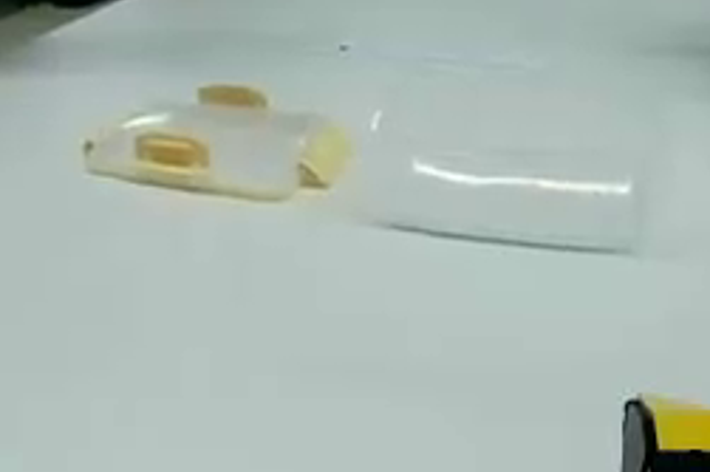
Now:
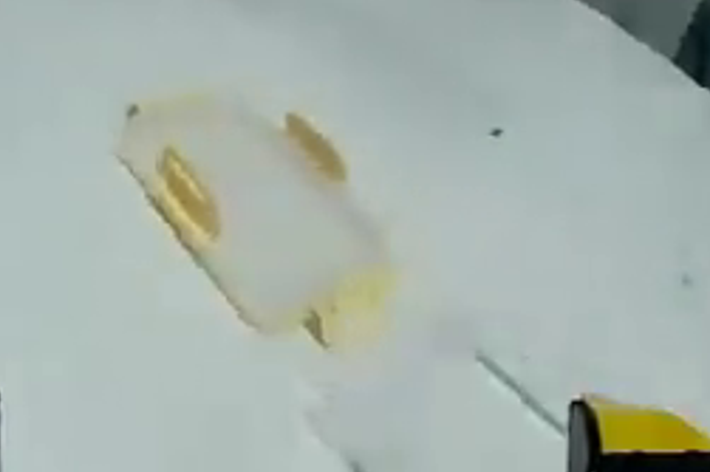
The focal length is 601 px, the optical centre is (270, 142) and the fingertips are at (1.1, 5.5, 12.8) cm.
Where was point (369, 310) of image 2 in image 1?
[343, 154]
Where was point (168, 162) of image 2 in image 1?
[145, 144]
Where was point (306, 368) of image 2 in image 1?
[321, 203]
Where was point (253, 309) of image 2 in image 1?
[262, 190]
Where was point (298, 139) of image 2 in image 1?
[215, 101]
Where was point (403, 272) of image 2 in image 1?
[348, 131]
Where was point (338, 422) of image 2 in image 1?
[371, 210]
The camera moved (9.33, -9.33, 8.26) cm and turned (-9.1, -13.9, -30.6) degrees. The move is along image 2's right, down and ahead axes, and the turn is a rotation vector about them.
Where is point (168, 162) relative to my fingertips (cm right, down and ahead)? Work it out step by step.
In image 1: (145, 144)
Lens distortion: small
Without the rotation = (145, 144) rotated by (9.1, 13.9, 30.6) degrees = (327, 27)
Parallax in x = 327 − 168 = 159 px
Pixels from centre = 327 − 270 = 57 px
Depth = (focal length × move right − pixels from centre × move ahead) ÷ parallax = (601 × 9.33 − 57 × 8.26) ÷ 159 = (5607.33 − 470.82) ÷ 159 = 5136.51 ÷ 159 = 32.3 cm
Right of the camera = (x − centre x) × depth ÷ focal length = (168 − 270) × 32.3 ÷ 601 = -5.5 cm
Down from the camera = (y − centre y) × depth ÷ focal length = (162 − 142) × 32.3 ÷ 601 = 1.1 cm
Offset = (right, down, depth) − fingertips = (-5.5, 1.1, 32.3) − (1.1, 5.5, 12.8) = (-6.6, -4.4, 19.5) cm
If I closed now, would that point be between the fingertips? no
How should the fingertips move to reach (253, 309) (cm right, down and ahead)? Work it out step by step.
In image 1: (262, 190)
Lens distortion: small
Without the rotation = (262, 190) rotated by (9.1, 13.9, 30.6) degrees = (405, 126)
Parallax in y = 126 − 309 = -183 px
Pixels from centre = 126 − 142 = -16 px
Depth = (focal length × move down − pixels from centre × move ahead) ÷ parallax = (601 × (-9.33) − (-16) × 8.26) ÷ (-183) = (-5607.33 − (-132.16)) ÷ (-183) = -5475.17 ÷ (-183) = 29.9 cm
Right of the camera ≈ -0.9 cm
Down from the camera ≈ 8.6 cm
Offset = (right, down, depth) − fingertips = (-0.9, 8.6, 29.9) − (1.1, 5.5, 12.8) = (-2.0, 3.1, 17.1) cm
If I closed now, would that point be between the fingertips? no
